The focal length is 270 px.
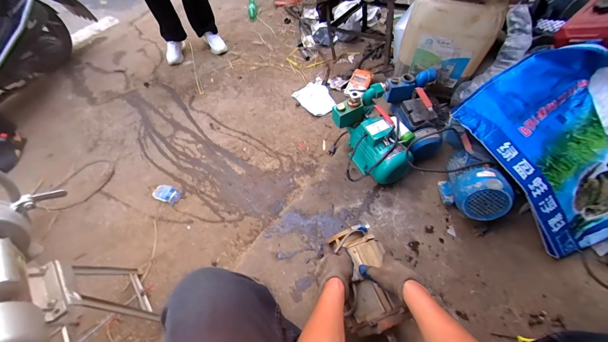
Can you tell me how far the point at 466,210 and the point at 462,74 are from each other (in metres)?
0.560

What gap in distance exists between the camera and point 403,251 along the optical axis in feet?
2.654

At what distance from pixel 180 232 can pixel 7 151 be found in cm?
112.8

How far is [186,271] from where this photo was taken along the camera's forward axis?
37.12 inches

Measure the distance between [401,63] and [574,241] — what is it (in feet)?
2.547

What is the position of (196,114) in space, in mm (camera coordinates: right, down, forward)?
(-587, -307, 1455)

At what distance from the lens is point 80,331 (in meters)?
0.861

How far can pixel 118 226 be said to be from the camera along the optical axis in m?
1.075

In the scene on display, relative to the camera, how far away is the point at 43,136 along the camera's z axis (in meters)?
1.424

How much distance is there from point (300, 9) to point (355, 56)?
0.782 meters

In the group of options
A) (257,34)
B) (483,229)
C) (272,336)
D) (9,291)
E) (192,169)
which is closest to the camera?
(272,336)

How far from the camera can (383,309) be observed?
1.947ft

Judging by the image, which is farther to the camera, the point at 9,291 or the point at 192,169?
the point at 192,169

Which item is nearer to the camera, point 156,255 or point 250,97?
point 156,255

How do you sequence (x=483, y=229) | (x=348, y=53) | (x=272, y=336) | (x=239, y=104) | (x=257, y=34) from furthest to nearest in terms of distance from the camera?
(x=257, y=34) → (x=348, y=53) → (x=239, y=104) → (x=483, y=229) → (x=272, y=336)

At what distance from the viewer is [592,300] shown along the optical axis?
2.320 ft

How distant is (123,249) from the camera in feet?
3.323

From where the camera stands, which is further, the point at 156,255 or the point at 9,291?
the point at 156,255

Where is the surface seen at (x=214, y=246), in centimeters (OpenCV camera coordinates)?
(-32.7, 27.7, 97.2)

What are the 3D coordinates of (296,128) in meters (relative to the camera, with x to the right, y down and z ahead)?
(-0.037, -0.205, 1.272)

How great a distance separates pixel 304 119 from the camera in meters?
1.304

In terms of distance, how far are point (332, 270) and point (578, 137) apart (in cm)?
81.6

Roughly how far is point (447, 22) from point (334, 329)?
96.2cm
